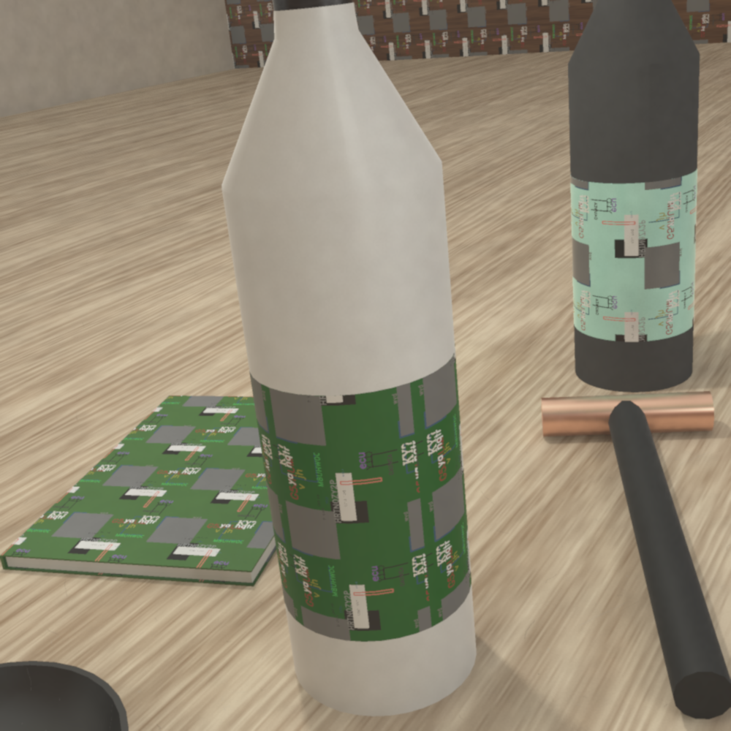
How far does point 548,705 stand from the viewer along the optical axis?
1.432 feet

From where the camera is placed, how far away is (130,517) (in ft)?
2.006

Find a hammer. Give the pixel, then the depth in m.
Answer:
[658, 530], 0.511 m

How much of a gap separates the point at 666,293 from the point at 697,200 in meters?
0.603

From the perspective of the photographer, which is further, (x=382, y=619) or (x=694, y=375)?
(x=694, y=375)

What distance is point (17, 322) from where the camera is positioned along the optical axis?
105.4 centimetres

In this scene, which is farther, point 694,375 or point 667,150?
point 694,375

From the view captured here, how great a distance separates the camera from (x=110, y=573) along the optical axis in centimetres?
57.1

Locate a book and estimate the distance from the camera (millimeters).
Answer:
(164, 503), 624 millimeters

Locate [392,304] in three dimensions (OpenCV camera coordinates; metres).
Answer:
(0.010, -0.023, 0.375)

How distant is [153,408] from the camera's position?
2.606 feet

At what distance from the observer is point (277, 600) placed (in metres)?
0.531

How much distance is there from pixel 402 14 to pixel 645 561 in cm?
338.6

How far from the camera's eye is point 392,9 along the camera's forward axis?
3.609 metres

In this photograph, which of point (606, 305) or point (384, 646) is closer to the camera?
point (384, 646)

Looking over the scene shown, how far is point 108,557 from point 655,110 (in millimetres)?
447

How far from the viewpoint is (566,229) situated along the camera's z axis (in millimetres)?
1183

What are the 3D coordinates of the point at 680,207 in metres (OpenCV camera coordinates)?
(0.218, -0.109, 0.689)

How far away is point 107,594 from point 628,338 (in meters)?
0.400
